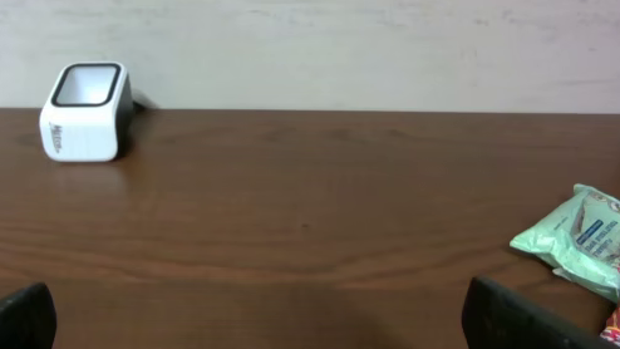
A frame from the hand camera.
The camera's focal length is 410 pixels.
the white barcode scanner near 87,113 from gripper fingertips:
42 centimetres
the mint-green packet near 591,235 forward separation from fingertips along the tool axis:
21 centimetres
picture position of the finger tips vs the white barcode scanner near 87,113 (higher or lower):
lower
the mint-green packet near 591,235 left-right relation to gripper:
right
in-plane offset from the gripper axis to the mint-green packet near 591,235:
right 28 centimetres; down 11 centimetres
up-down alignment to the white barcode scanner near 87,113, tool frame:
down 6 centimetres
